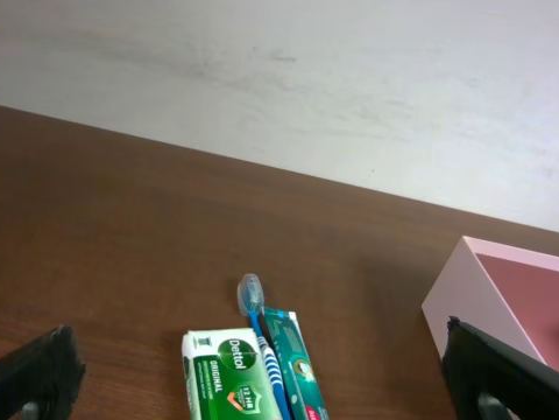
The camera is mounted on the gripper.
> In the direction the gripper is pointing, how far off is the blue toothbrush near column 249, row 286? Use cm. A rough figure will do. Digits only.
20
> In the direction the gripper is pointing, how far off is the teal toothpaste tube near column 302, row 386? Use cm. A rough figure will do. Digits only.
11
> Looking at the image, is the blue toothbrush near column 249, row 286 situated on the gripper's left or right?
left
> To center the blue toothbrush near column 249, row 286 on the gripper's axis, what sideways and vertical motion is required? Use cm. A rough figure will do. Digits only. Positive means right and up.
[-1, -14]
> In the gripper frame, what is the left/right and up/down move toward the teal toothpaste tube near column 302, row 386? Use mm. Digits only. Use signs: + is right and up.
[27, -156]
